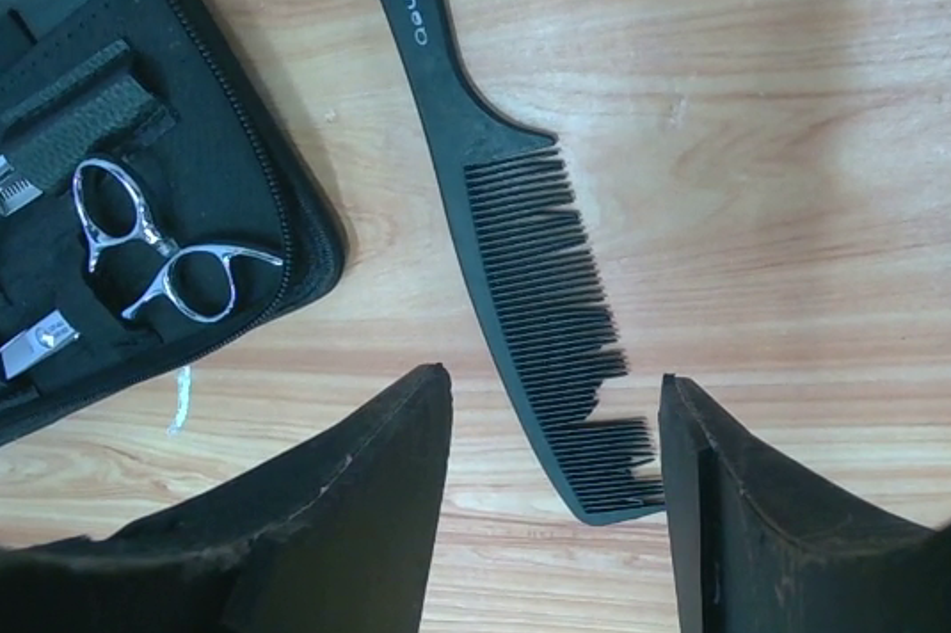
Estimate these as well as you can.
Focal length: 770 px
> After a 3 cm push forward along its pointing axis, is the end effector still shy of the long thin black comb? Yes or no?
yes
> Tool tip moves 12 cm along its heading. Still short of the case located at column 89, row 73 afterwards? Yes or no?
no
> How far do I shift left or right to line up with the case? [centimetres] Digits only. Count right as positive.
-12.3
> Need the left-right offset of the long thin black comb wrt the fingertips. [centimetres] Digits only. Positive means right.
-1.5
